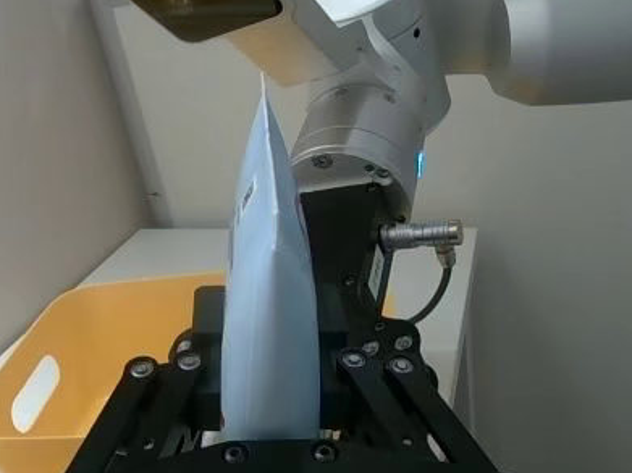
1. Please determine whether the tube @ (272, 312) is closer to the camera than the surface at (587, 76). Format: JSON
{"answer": true}
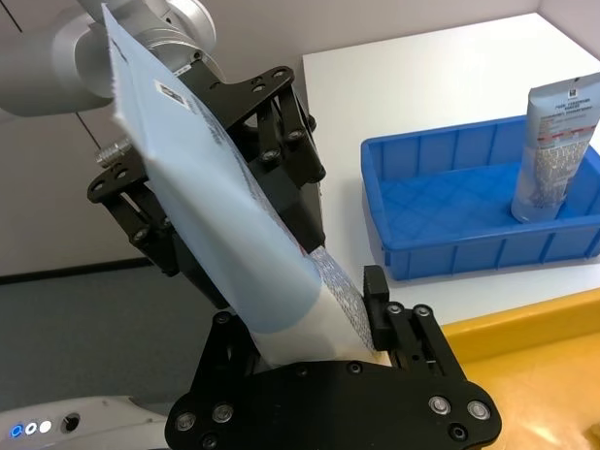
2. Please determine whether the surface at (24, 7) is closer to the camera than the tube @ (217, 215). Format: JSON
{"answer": false}
